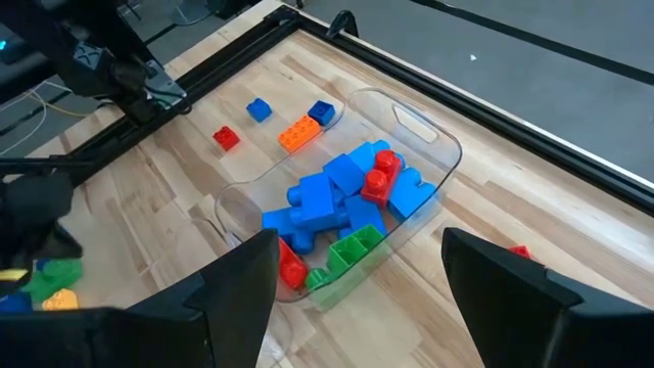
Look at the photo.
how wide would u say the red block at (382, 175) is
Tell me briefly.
33 mm or so.
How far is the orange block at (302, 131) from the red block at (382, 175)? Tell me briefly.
Around 186 mm, point to point.
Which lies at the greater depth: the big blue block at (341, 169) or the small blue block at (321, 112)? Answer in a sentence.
The small blue block is the farther one.
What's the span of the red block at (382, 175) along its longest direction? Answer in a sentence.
It's 69 mm long.
